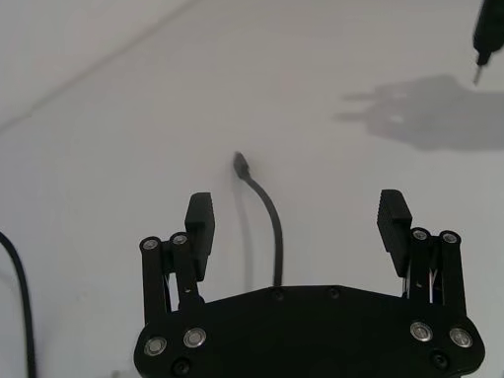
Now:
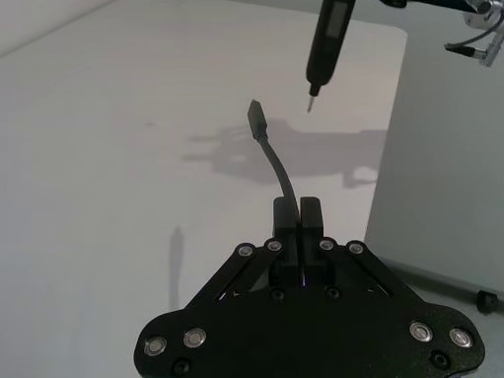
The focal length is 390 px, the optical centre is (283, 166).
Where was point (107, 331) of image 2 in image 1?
hidden
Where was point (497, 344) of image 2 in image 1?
out of view
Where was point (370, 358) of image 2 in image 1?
on the gripper
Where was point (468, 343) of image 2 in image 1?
on the gripper
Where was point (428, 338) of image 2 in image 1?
on the gripper
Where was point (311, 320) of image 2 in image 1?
on the gripper
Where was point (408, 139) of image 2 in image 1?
out of view
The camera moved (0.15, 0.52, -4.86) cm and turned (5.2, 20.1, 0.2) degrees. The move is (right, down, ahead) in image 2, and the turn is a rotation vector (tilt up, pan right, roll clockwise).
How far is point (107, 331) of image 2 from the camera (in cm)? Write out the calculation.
Same point in image 1: hidden, so can't triangulate
Estimated depth ≈ 25.9 cm
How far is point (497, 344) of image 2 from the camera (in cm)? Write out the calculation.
Same point in image 1: out of view, so can't triangulate
Estimated depth ≈ 103.6 cm
